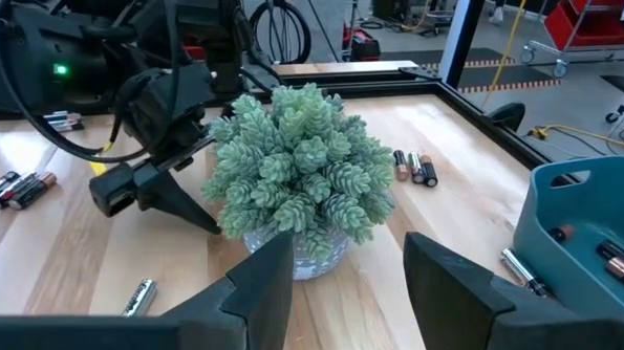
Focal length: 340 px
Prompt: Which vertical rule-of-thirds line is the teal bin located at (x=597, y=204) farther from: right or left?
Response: left

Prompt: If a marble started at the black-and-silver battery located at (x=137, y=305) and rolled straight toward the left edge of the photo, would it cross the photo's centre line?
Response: no

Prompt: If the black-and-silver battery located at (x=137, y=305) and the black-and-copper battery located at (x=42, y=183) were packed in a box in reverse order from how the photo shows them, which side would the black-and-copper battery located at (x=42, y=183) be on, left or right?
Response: right

